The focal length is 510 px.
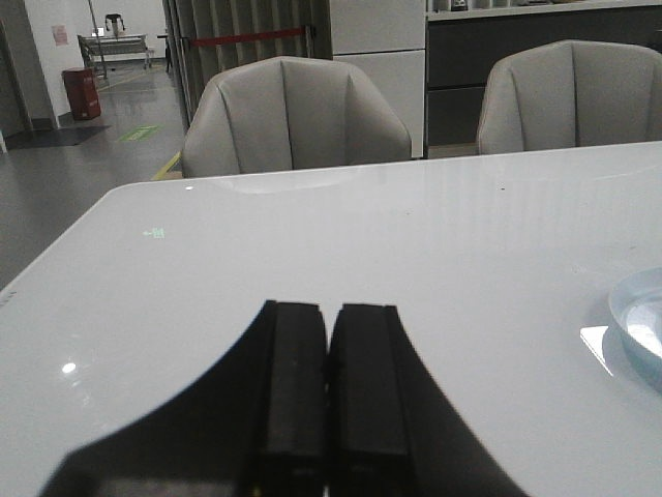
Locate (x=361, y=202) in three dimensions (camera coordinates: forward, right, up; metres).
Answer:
(0.730, 0.043, 0.033)

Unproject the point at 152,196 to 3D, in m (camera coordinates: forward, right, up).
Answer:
(0.812, -0.286, 0.047)

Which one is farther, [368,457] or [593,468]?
[593,468]

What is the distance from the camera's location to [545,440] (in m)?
0.32

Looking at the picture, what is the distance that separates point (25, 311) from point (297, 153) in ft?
2.37

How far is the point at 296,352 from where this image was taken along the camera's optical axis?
0.10 m

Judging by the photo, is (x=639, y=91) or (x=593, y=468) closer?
(x=593, y=468)

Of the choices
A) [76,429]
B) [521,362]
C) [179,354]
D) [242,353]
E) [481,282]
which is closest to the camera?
[242,353]

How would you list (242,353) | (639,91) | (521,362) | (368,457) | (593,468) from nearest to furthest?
1. (368,457)
2. (242,353)
3. (593,468)
4. (521,362)
5. (639,91)

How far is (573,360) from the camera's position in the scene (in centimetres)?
38.5

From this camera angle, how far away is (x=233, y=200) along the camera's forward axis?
77.7cm

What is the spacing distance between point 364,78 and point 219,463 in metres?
1.13

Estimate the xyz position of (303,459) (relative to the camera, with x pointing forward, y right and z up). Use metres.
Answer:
(0.071, -0.004, -0.033)

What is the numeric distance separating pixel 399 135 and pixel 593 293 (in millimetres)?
648

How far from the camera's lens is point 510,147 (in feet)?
3.33

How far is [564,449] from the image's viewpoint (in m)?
0.31

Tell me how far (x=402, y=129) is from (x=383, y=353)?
1006 mm

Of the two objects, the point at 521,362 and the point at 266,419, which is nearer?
the point at 266,419

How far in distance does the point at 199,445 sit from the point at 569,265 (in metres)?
0.52

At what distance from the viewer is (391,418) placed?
0.255ft

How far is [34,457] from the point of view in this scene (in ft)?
1.10

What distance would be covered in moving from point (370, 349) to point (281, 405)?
0.072 feet

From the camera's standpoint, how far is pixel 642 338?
401 millimetres
